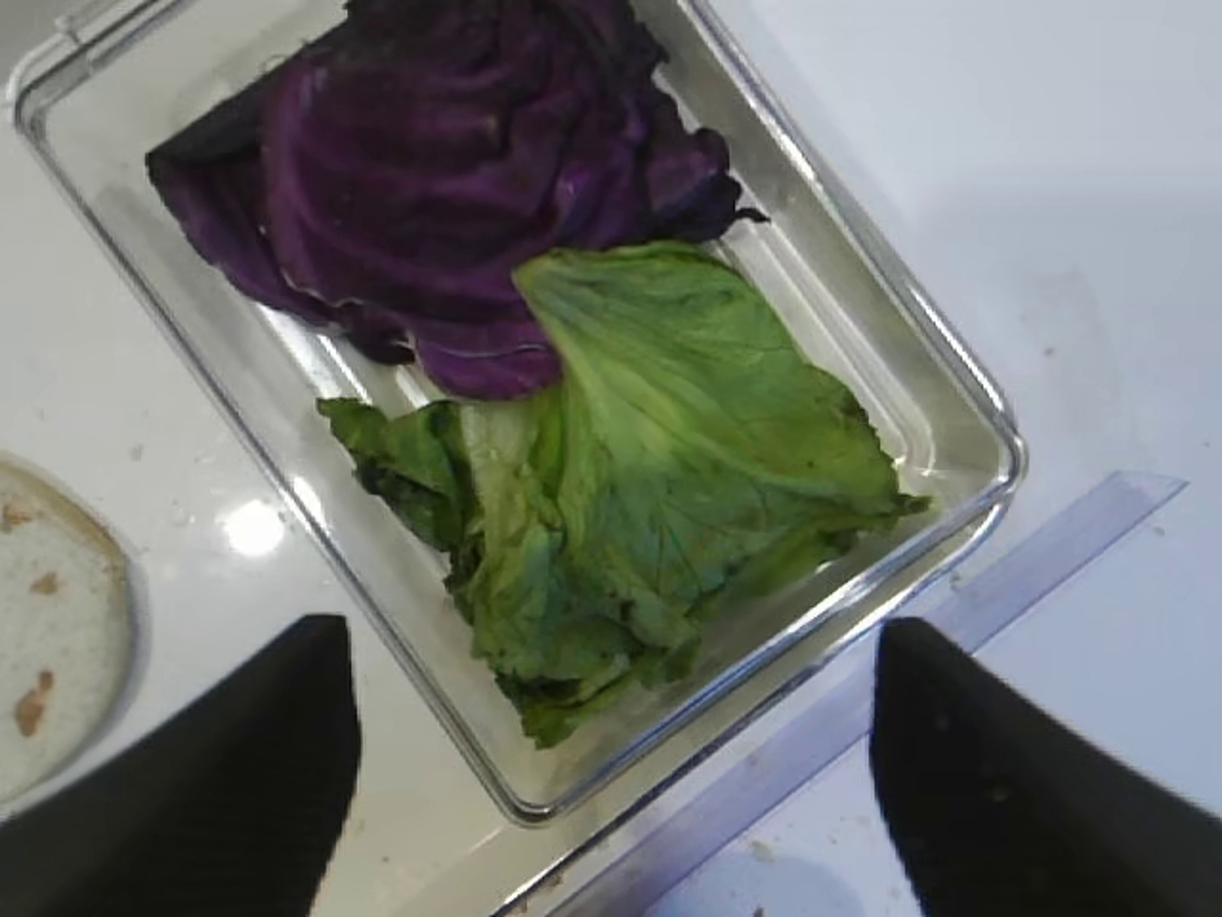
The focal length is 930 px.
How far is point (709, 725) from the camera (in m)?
0.251
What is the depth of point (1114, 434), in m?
0.255
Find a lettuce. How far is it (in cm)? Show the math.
Location: (608, 511)
Opposite edges: (451, 574), (792, 341)
Size in pixels = √((792 − 451)² + (574 − 341)²) = 413 px
Real size ≈ 10.2 cm
Distance from the camera = focal length × real size / size in pixels = 930 × 10.2 / 413 = 23.0 cm
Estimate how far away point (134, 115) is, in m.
0.247
